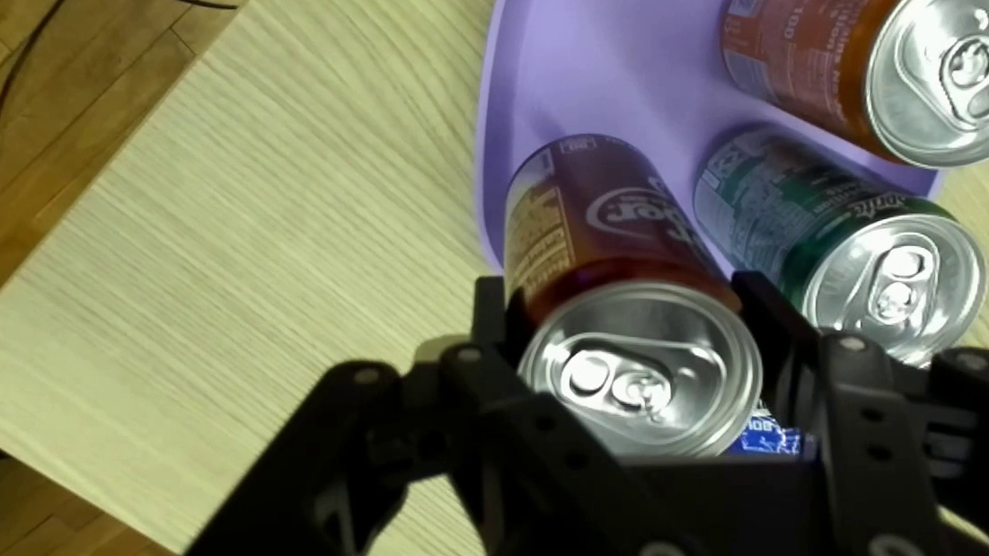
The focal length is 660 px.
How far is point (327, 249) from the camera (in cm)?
29.8
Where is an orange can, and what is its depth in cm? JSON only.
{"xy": [802, 40], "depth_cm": 19.3}
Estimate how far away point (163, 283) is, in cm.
30.2
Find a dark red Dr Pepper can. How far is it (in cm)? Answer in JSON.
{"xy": [611, 221], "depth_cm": 15.8}
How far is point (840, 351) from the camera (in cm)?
11.7
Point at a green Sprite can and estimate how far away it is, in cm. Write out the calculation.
Position in the image: (771, 195)
Edge pixels: (697, 183), (978, 310)
Span in the image = √((978 − 697)² + (310 − 183)²) = 308 px
True span ≈ 10.5 cm
Depth = focal length × true span ÷ span in the image = 660 × 10.5 ÷ 308 = 22.5 cm
